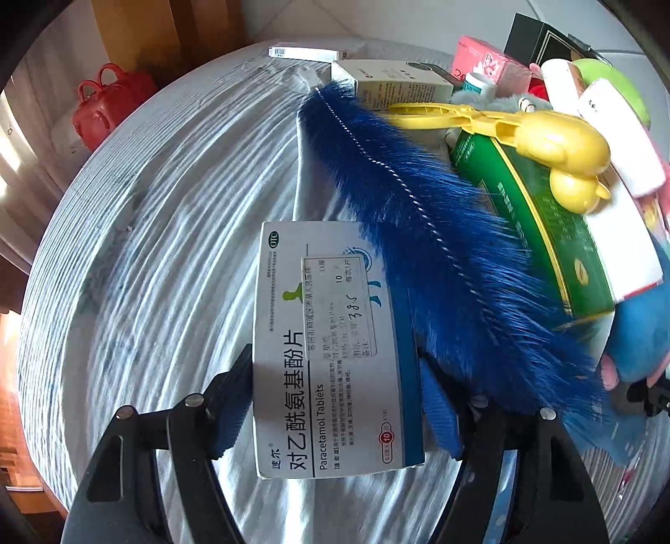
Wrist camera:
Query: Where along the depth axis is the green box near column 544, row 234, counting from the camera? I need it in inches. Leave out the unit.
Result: 3.4
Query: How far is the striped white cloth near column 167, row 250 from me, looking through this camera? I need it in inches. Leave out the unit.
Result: 5.5
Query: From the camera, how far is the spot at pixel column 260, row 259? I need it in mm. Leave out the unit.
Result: 120
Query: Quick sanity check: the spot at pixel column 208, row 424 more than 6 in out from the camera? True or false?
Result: false
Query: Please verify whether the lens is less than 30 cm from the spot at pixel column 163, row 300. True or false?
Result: true
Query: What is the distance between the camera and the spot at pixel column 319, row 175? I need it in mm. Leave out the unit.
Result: 159
